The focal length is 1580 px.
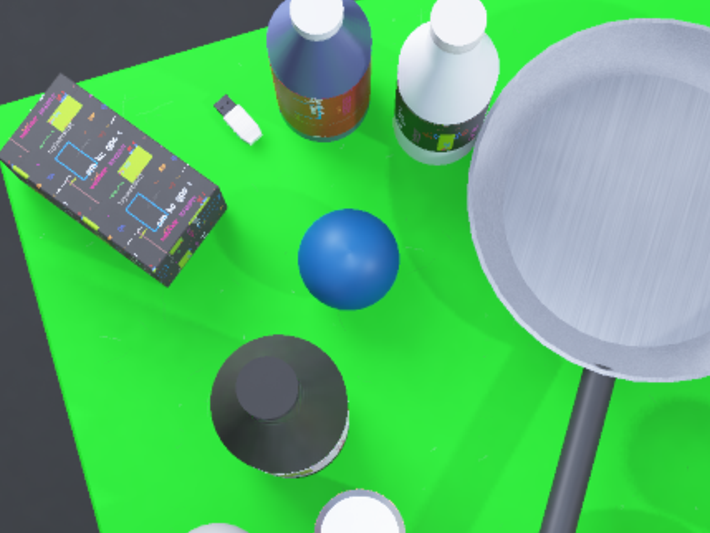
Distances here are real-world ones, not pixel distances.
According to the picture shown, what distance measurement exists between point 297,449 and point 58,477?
43.57 inches

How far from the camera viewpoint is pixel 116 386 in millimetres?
1052

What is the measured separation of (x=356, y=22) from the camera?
932 mm

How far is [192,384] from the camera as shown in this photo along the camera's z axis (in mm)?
1052

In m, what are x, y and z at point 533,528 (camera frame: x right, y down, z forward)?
(0.117, 0.173, 1.038)

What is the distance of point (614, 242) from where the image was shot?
1.06 metres

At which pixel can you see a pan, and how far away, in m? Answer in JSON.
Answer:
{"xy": [646, 224], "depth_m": 1.064}

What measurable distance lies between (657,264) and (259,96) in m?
0.29

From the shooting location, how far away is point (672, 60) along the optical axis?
1.07 meters

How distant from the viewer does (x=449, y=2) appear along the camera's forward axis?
2.796 ft

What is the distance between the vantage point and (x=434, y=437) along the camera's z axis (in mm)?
1047

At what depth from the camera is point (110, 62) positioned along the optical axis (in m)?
1.96

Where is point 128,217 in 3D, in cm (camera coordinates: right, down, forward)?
(-14.4, -3.1, 99.4)
